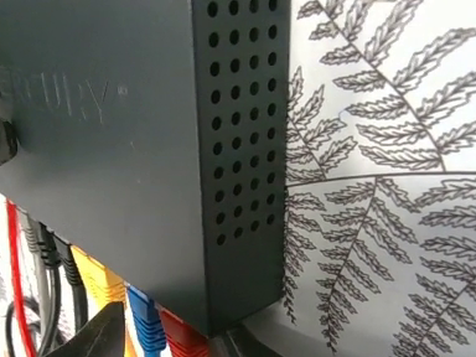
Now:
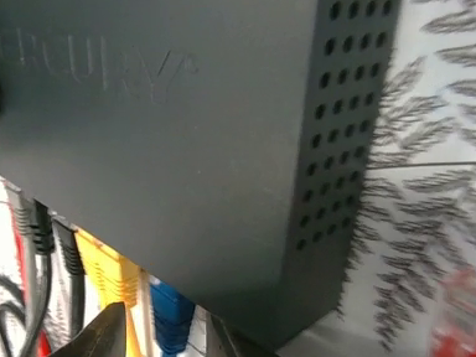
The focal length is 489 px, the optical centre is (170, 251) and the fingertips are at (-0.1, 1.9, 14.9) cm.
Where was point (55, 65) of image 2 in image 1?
[35, 99]
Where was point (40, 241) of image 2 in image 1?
[46, 256]
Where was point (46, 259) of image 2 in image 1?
[53, 273]
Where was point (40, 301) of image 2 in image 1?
[51, 313]
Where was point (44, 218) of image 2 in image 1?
[48, 236]
